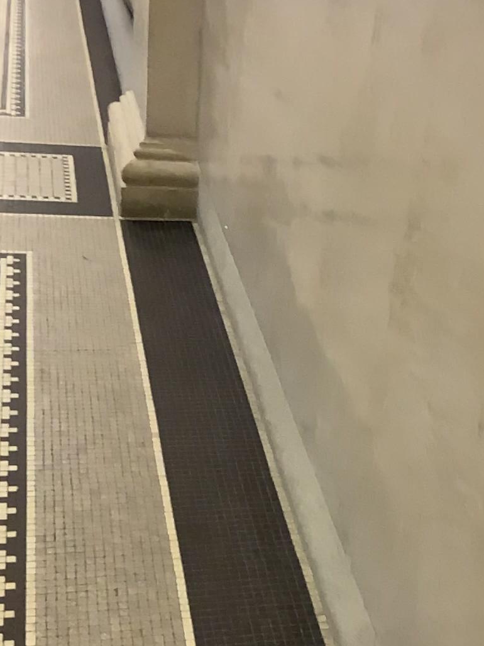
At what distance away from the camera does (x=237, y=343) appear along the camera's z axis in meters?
2.86

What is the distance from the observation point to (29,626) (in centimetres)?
198

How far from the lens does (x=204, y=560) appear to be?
2187 millimetres

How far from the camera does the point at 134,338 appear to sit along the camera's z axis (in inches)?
119

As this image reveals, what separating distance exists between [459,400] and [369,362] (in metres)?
0.39

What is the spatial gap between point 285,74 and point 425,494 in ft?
3.78

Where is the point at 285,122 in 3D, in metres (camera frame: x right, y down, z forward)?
(0.10, -0.44, 2.28)

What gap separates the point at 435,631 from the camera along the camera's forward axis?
1419mm

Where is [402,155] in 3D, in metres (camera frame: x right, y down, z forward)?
(0.25, -0.26, 1.55)

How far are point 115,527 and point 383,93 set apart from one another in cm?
116

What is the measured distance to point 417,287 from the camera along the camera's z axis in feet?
4.92

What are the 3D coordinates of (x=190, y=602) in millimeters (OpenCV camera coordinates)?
(-109, 583, 2066)

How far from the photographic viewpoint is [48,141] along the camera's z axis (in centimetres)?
436

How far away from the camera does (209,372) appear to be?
287 centimetres

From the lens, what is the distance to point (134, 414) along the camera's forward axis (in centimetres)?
267
